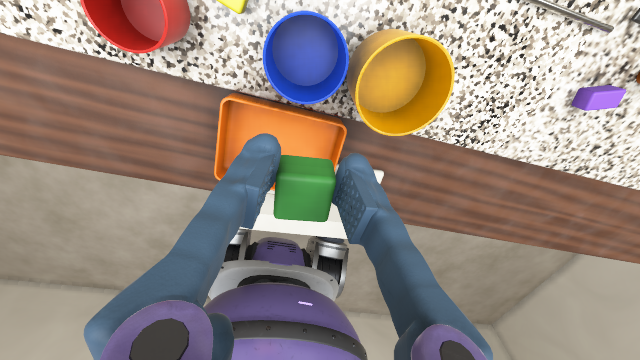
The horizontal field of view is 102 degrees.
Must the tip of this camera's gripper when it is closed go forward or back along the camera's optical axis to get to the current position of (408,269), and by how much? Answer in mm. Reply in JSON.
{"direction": "back", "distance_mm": 52}

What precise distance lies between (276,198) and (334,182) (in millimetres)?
30

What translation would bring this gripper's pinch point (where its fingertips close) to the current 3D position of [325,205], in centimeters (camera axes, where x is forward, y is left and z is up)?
(-0.1, -1.0, -1.9)

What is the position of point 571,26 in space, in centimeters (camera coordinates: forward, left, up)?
(26.9, -26.0, 15.9)

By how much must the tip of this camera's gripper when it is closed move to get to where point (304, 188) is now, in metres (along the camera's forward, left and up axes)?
(-0.008, 0.001, -0.010)

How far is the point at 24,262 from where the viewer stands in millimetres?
1489

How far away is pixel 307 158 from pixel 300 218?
3.2cm

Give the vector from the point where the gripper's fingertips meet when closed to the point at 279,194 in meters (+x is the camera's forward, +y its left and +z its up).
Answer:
(-0.007, 0.013, -0.013)

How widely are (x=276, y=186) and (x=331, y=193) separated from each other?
1.08 inches

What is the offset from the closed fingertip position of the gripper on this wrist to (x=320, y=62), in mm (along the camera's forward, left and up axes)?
(131, -7, 115)

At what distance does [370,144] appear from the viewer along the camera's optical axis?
1.144 feet

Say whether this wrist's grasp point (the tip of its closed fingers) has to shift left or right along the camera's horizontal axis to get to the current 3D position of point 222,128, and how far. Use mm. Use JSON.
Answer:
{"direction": "left", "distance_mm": 103}

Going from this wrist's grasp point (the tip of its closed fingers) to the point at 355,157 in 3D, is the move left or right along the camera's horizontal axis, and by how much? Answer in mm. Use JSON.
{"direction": "right", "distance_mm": 24}

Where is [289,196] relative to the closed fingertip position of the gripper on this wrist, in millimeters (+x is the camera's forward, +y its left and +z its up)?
(-6, 9, -14)

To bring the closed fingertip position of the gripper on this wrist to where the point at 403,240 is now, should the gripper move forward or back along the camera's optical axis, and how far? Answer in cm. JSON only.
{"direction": "back", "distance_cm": 4.0}

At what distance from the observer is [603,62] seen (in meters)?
0.29

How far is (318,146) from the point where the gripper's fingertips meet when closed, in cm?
20.3

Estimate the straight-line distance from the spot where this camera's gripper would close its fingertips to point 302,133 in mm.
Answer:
198

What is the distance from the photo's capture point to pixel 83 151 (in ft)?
1.09

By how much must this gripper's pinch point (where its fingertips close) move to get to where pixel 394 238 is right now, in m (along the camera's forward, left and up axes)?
(-0.040, -0.034, -0.027)
